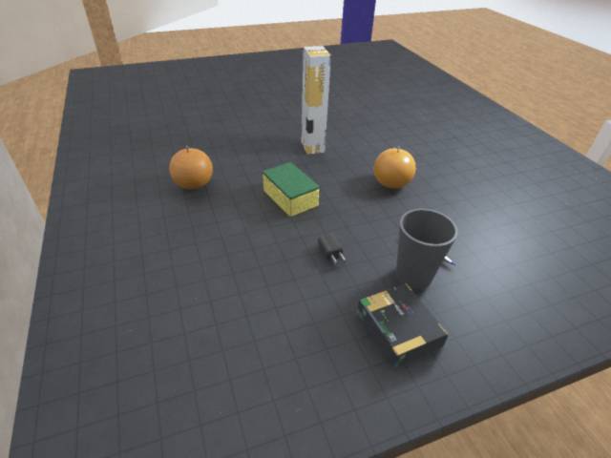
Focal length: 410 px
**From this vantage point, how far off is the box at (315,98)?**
I'd estimate 72.3 cm.

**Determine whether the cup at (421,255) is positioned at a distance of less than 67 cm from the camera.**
yes

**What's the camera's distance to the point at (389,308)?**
About 48.5 cm from the camera.

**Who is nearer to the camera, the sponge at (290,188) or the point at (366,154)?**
The sponge at (290,188) is nearer.

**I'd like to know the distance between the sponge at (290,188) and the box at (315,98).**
Just about 19.1 cm.

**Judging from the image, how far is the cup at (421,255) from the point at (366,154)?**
That's roughly 35.8 cm.

